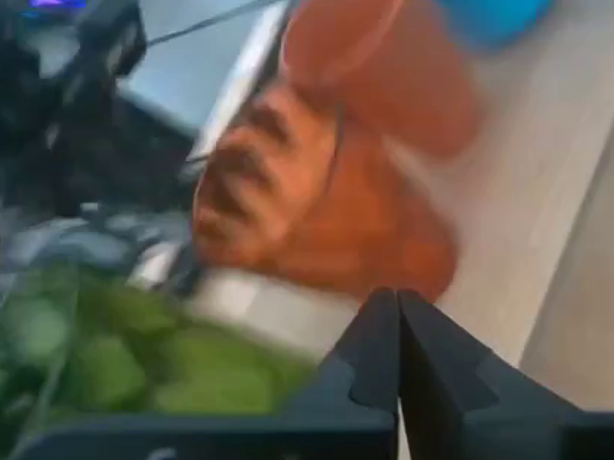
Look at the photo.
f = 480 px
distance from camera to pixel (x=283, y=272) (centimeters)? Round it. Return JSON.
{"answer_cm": 20}
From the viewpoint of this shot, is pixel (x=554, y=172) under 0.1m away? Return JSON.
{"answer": false}
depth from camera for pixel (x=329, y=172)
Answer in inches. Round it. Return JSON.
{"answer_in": 8}
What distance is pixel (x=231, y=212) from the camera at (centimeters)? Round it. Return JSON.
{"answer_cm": 20}
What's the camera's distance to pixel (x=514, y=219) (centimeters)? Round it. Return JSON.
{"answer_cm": 24}
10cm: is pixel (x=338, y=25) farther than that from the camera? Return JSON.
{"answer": true}
